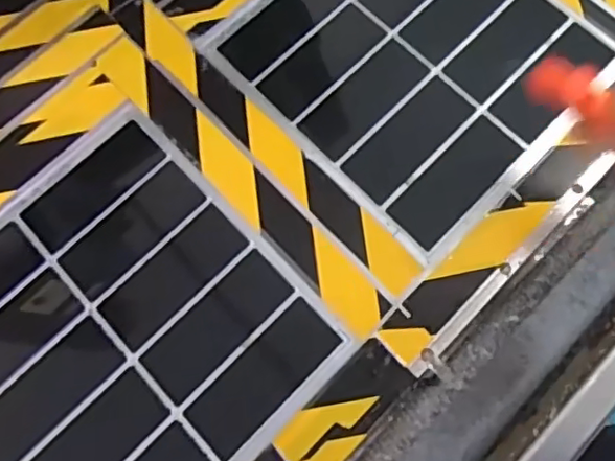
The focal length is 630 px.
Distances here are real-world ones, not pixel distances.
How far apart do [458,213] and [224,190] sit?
21.6 cm

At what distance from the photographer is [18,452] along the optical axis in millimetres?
608

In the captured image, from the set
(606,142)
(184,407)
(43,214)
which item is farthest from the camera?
(43,214)

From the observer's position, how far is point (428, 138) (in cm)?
57.9

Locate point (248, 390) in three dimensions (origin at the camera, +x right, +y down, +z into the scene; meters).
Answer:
(-0.044, 0.130, 0.572)

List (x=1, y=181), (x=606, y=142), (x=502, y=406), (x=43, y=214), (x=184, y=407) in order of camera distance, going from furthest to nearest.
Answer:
(x=43, y=214) > (x=502, y=406) > (x=1, y=181) > (x=184, y=407) > (x=606, y=142)

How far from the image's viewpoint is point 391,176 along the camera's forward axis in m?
0.580

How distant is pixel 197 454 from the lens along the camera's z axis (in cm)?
56.6

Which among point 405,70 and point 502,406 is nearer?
point 405,70

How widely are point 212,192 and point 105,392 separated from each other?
185 mm

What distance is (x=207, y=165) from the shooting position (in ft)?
2.027

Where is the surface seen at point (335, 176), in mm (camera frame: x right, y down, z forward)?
(28, -51, 587)

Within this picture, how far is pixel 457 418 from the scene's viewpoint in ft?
2.497

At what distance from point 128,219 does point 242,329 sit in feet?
2.106

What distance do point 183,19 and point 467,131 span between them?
0.309 m

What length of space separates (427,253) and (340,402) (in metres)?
0.142

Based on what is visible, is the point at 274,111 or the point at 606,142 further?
the point at 274,111

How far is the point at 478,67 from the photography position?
584 mm

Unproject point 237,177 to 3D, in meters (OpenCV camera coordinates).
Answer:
(-0.060, -0.052, 0.609)

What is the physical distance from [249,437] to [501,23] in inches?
17.30

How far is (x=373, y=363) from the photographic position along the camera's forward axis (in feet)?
1.789

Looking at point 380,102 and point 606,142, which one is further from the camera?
point 380,102

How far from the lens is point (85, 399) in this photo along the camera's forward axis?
1.970ft
